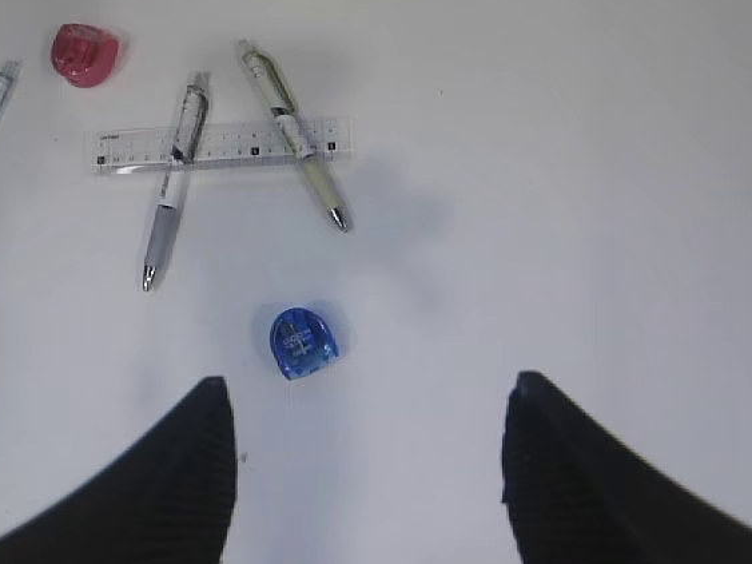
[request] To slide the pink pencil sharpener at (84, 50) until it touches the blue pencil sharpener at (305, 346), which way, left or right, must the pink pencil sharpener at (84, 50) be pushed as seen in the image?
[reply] right
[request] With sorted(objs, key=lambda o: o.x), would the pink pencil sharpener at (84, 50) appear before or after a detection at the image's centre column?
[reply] before
